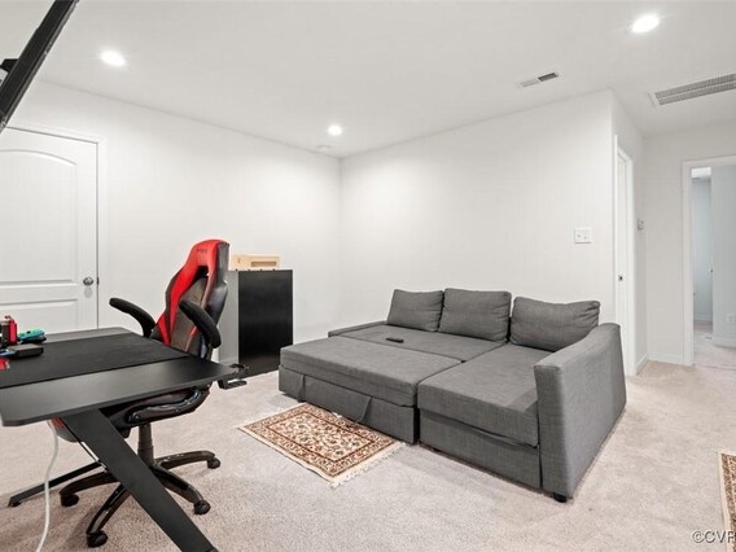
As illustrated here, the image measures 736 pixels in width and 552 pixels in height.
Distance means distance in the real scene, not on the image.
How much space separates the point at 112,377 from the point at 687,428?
3314 millimetres

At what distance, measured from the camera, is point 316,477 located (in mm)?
2034

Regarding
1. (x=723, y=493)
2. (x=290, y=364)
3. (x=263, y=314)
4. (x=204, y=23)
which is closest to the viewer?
(x=723, y=493)

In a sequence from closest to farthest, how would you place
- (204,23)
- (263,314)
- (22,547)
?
(22,547) < (204,23) < (263,314)

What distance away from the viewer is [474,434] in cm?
212

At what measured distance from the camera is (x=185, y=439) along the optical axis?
2.42m

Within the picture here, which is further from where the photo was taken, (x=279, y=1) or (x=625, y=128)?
(x=625, y=128)

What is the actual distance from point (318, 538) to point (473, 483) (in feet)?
2.75

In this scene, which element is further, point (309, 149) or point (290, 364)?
point (309, 149)

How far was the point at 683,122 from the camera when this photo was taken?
13.1 ft

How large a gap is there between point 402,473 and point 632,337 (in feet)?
9.71

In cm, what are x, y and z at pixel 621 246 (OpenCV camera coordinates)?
(243, -28, 385)

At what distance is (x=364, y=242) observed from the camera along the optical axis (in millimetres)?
5040

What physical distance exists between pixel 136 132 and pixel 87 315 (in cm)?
165

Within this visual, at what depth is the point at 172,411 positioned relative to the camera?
1.63 metres

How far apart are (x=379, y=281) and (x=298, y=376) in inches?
81.6

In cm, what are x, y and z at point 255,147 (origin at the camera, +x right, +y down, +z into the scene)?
(-126, -145, 438)

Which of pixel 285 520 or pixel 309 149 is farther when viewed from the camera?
pixel 309 149

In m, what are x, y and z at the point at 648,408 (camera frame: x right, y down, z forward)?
(2.08, 0.99, 2.97)

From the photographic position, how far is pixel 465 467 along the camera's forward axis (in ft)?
7.09

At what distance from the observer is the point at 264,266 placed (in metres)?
4.07

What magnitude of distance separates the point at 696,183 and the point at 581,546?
7653 millimetres

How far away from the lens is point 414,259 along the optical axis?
453 cm
